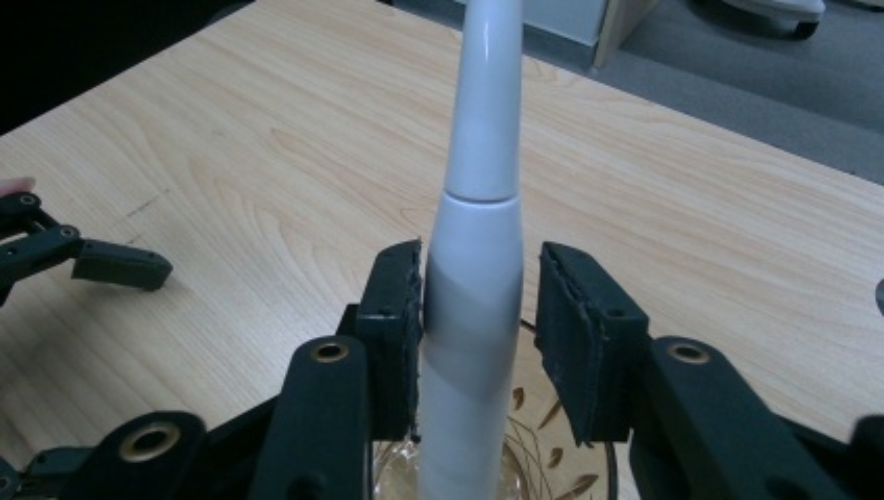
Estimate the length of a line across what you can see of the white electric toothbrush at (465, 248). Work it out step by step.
Real size ≈ 1.8 cm
Edge pixels: (429, 247), (521, 252)
Size in pixels = √((521 - 429)² + (252 - 247)²) = 92 px
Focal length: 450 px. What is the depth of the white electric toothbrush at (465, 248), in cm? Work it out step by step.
Distance from the camera = focal length · real size / size in pixels = 450 · 1.8 / 92 = 8.8 cm
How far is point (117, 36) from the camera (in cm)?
112.1
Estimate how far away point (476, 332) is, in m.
0.089
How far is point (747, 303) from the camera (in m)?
0.234
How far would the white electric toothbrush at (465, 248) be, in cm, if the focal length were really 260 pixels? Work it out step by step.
Distance from the camera = focal length · real size / size in pixels = 260 · 1.8 / 92 = 5.1 cm
